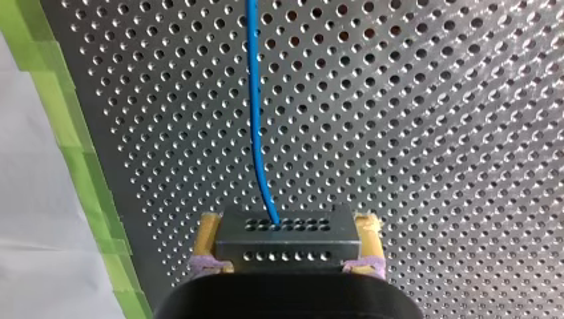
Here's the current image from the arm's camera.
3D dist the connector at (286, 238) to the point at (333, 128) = 27 centimetres
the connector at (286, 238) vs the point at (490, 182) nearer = the connector at (286, 238)
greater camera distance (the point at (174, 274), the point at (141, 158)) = the point at (174, 274)
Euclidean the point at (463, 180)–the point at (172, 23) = 30 centimetres
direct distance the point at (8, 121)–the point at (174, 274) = 25 centimetres
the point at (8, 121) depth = 42 centimetres
